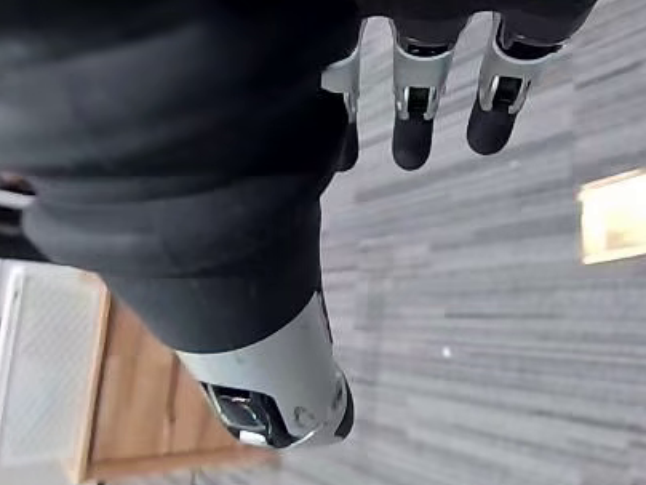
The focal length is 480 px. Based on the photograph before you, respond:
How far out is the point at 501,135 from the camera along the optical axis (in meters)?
0.181

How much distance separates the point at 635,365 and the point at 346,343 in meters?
0.645

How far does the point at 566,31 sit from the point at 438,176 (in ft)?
3.053

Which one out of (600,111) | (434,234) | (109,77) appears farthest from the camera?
(434,234)

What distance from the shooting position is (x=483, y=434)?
783 millimetres

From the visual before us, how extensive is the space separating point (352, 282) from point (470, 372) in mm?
406

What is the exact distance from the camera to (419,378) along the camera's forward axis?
92.1 cm

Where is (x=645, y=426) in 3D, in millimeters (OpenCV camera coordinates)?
(418, 238, 586)

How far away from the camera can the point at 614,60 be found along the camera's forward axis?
2.325 ft

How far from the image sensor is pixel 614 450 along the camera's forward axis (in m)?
0.611

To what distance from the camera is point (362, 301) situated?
1.118 metres

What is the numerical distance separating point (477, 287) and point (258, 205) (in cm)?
84.0

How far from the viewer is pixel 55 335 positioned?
3.244 ft

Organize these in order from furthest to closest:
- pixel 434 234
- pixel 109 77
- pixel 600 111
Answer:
pixel 434 234 → pixel 600 111 → pixel 109 77

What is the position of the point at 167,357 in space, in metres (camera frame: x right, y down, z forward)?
(-0.345, 0.257, 1.085)

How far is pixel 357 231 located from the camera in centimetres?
118.0

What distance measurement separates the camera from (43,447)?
0.959 m

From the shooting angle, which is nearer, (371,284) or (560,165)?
(560,165)

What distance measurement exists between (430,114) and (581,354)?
0.635m

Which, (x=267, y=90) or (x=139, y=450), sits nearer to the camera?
(x=267, y=90)

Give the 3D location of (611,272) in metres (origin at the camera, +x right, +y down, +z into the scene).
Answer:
(0.410, 0.043, 0.658)

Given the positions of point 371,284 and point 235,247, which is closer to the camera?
point 235,247

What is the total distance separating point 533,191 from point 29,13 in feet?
2.740
